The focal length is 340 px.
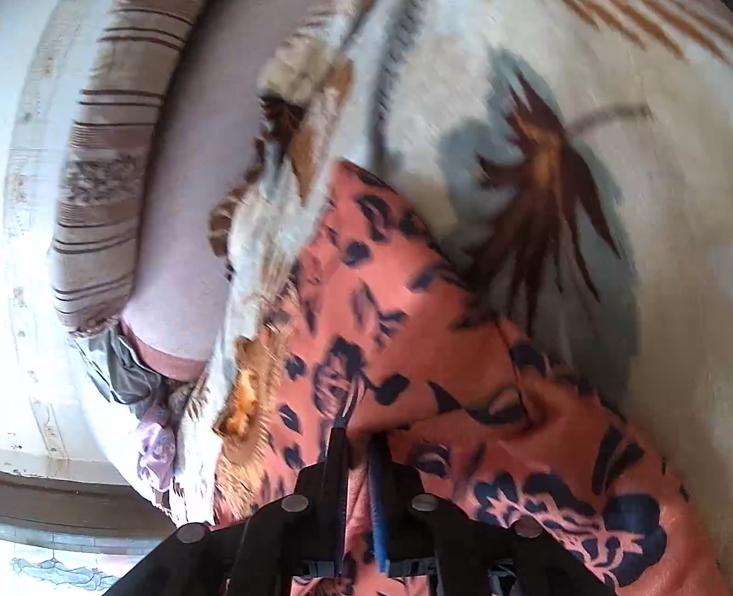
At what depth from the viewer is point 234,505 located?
315 millimetres

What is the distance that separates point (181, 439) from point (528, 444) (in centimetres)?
68.8

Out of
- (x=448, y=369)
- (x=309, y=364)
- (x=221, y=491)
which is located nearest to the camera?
(x=448, y=369)

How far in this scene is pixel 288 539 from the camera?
0.203 feet

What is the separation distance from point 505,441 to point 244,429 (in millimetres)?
270

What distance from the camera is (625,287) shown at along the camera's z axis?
84 millimetres

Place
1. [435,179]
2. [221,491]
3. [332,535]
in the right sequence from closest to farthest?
[332,535], [435,179], [221,491]

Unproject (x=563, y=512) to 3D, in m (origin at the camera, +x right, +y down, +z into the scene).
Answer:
(0.061, 0.061, 0.073)

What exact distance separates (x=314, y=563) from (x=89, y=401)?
0.964 metres

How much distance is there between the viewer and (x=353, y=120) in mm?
255

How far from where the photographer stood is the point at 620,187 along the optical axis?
0.284 ft

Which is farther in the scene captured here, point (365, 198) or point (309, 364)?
point (309, 364)

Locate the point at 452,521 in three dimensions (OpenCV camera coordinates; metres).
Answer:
(0.021, 0.051, 0.065)

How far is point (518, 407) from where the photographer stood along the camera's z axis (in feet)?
0.310

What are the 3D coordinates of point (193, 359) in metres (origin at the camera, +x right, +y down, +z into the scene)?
(-0.311, 0.103, 0.542)

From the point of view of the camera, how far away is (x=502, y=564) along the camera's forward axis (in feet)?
0.177

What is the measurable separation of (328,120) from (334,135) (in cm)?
3.4

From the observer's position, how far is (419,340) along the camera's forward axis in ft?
0.383

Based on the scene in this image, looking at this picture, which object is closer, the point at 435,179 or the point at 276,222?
the point at 435,179

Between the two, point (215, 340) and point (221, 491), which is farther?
point (215, 340)

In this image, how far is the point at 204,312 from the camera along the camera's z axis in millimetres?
503

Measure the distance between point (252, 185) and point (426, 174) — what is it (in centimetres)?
28.0

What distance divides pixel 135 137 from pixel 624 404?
0.504 metres
